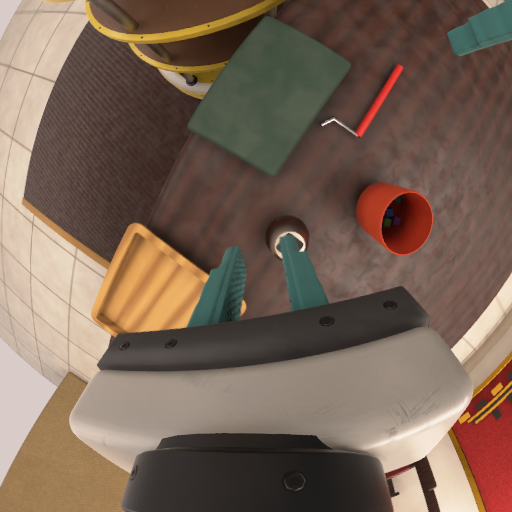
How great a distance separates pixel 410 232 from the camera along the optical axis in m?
0.318

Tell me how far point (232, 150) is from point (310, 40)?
0.206m

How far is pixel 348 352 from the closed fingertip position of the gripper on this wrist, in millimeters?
137

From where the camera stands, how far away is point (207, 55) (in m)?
0.500

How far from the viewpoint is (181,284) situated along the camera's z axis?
41.6cm

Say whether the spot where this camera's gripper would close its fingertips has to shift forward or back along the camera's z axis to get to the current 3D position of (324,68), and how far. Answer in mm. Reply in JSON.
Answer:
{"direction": "forward", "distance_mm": 64}

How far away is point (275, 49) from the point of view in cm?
24.1

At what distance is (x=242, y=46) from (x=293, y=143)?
16.5 centimetres

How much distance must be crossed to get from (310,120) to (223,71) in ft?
0.462

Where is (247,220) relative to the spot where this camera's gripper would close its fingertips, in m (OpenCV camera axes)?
(-0.018, -0.055, 0.185)

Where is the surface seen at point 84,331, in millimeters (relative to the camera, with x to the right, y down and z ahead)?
(-1440, 634, 1563)

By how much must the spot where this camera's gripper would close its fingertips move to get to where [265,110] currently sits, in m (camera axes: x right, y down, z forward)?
(0.008, -0.196, 0.094)

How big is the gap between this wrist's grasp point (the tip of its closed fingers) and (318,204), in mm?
210

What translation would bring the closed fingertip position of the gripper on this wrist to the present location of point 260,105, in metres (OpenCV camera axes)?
(0.001, -0.203, 0.091)

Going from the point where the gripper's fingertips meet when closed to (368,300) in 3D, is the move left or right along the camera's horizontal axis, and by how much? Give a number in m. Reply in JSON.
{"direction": "right", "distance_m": 0.031}

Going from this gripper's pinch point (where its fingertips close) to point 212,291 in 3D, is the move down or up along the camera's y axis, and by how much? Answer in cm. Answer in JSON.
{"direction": "down", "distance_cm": 1.9}

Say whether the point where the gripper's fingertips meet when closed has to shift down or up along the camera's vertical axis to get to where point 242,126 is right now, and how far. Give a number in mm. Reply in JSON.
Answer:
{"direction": "up", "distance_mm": 175}

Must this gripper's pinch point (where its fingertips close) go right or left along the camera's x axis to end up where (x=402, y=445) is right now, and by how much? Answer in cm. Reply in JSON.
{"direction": "right", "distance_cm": 2.7}

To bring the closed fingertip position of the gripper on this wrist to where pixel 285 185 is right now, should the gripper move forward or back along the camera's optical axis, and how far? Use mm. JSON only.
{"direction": "forward", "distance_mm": 161}

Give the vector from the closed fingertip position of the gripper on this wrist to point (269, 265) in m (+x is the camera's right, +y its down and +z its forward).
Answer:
(0.018, 0.017, 0.215)
